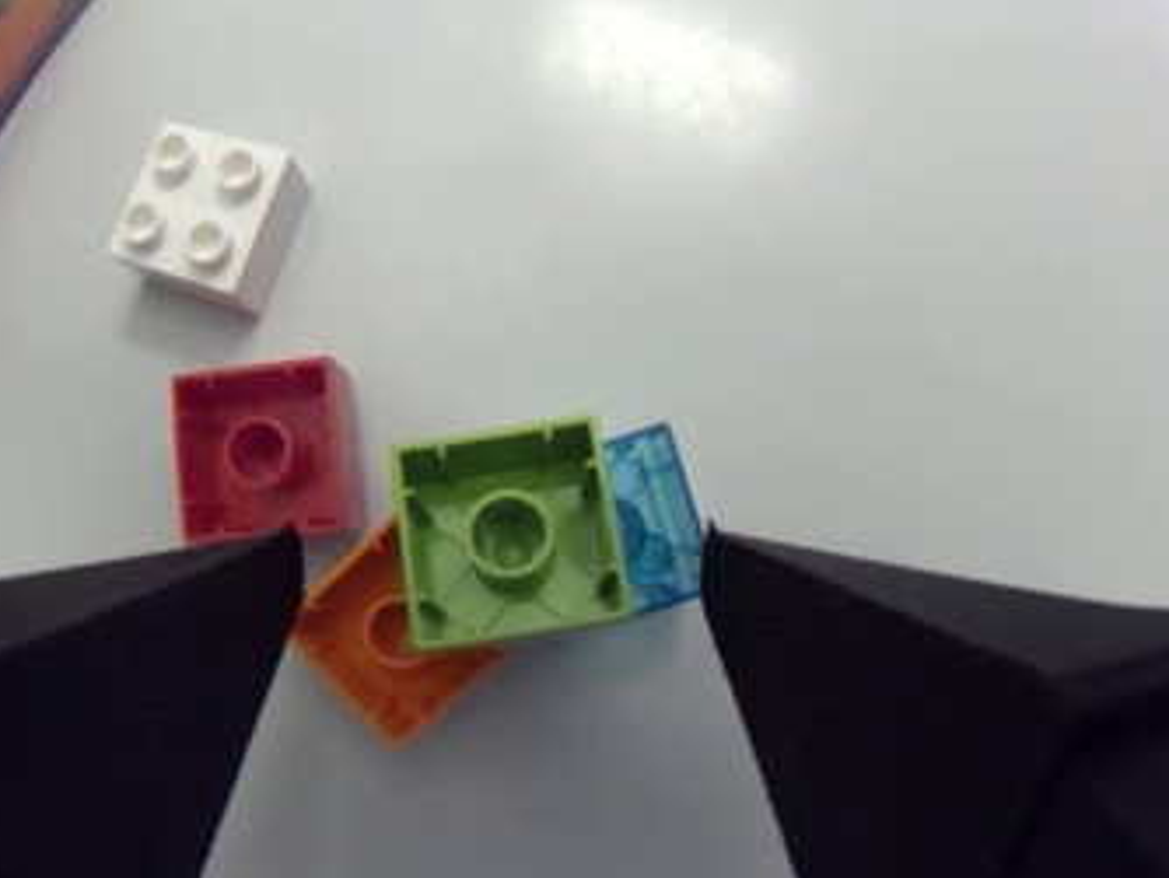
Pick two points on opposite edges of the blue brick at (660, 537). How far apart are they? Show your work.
Real size ≈ 3.2 cm
Edge pixels: (640, 427), (673, 602)
Size in the image = √((673 − 640)² + (602 − 427)²) = 178 px
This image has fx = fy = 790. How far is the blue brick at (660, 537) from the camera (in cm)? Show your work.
Depth = focal length × real size ÷ size in the image = 790 × 3.2 ÷ 178 = 14.2 cm
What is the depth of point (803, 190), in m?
0.170
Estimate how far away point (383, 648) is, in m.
0.132
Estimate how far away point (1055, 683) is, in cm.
4.0
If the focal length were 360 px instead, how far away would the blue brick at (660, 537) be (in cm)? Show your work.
Depth = focal length × real size ÷ size in the image = 360 × 3.2 ÷ 178 = 6.5 cm
